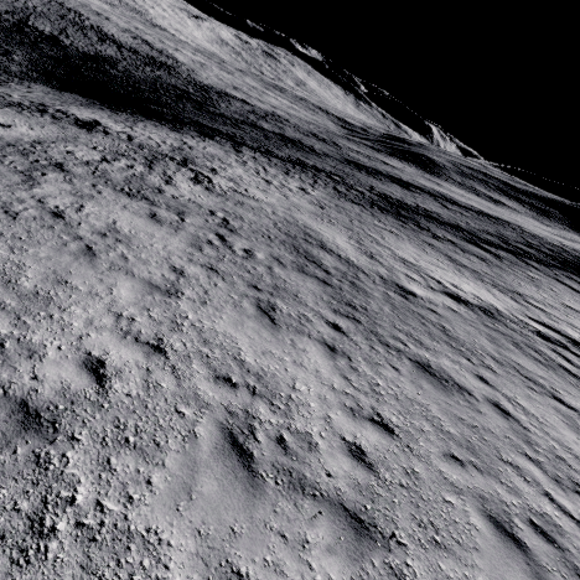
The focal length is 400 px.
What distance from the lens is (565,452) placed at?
8.71 m

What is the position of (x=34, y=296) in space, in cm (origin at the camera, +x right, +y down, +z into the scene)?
(-435, 10, 678)

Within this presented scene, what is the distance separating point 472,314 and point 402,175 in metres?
47.6

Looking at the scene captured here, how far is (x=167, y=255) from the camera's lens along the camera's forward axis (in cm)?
1032

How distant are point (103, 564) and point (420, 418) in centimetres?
582

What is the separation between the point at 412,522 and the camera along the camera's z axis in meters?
5.49

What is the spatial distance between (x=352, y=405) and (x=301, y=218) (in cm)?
1440

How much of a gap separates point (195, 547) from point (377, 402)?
445 centimetres

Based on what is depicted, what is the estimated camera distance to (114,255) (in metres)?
9.25

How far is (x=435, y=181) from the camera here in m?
72.7

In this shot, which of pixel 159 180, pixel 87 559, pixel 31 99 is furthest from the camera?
pixel 31 99

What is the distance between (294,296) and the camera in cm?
1086

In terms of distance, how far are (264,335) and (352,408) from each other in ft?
7.66

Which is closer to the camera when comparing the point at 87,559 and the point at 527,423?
the point at 87,559

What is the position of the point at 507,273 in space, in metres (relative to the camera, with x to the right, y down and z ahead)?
(14.15, -1.16, 25.69)

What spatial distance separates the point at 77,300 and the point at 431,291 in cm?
1365

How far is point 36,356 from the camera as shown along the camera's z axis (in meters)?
5.62

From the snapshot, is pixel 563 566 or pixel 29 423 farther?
pixel 563 566

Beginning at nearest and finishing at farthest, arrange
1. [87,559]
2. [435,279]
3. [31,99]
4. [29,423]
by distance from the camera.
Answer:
[87,559] → [29,423] → [435,279] → [31,99]

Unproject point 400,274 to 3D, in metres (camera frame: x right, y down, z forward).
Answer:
(4.88, -0.73, 17.38)

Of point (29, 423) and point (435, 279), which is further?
point (435, 279)

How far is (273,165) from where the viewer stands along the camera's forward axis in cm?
3543

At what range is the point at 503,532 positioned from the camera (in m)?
5.94
